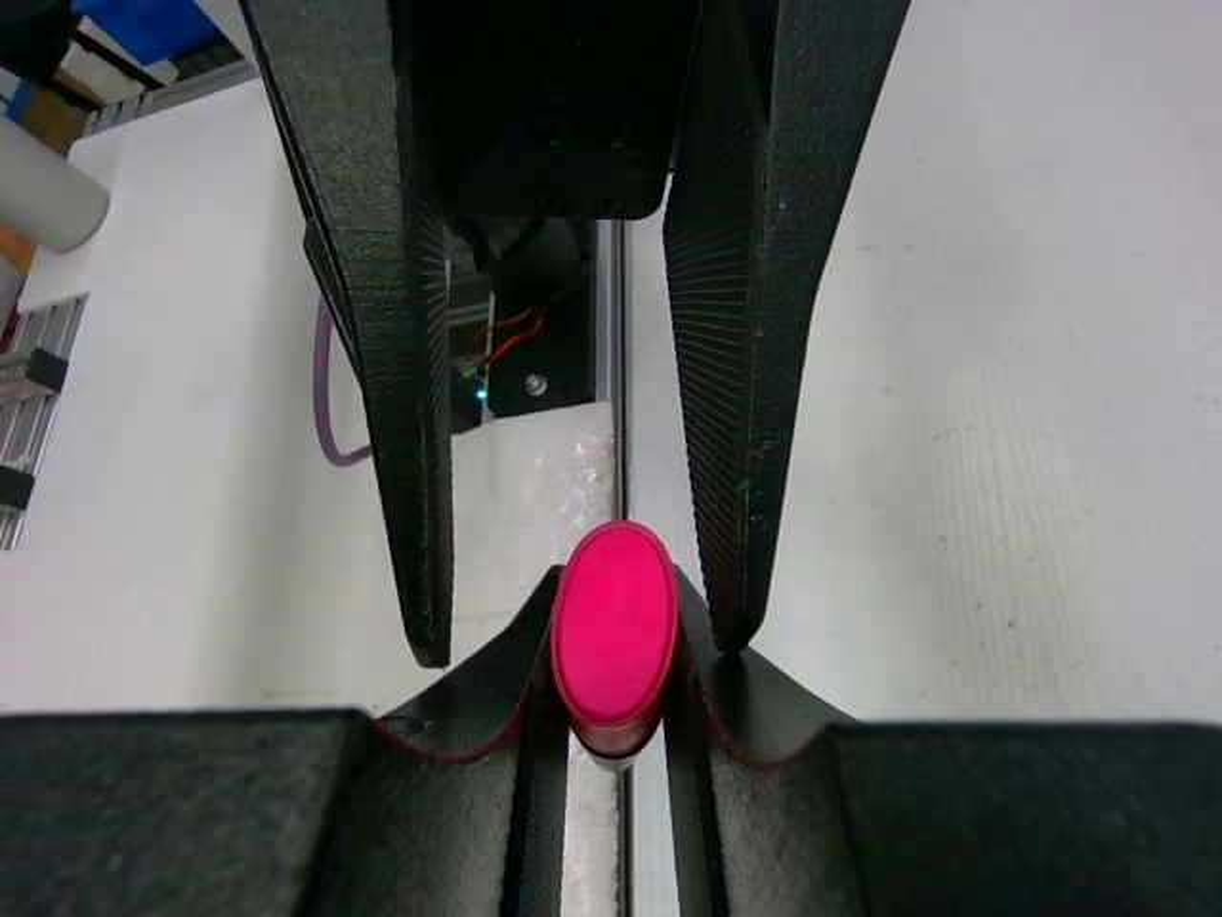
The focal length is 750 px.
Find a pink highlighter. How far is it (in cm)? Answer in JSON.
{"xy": [617, 600], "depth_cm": 9.7}
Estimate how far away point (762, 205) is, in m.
0.081
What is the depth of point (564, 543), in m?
0.432
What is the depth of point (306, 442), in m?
0.527
